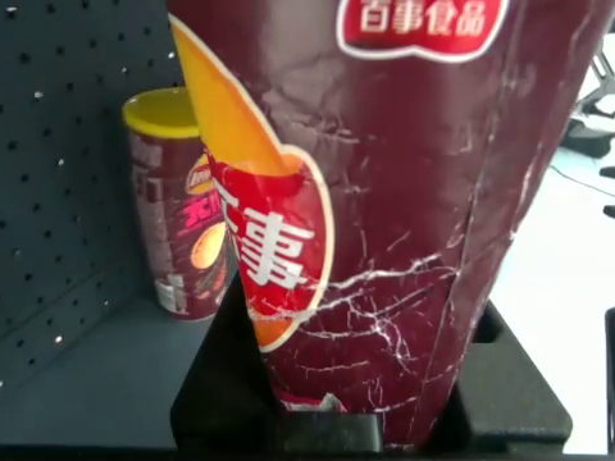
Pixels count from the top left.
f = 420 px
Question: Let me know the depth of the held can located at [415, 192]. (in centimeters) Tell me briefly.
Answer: Maybe 5.1 centimetres.

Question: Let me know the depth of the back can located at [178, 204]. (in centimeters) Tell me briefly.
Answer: Maybe 33.7 centimetres.

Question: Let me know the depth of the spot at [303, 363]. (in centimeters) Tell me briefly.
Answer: Maybe 6.7 centimetres.

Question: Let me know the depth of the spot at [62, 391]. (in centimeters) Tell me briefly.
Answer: Maybe 35.0 centimetres.

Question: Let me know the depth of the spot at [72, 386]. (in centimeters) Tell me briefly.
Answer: Maybe 35.5 centimetres.

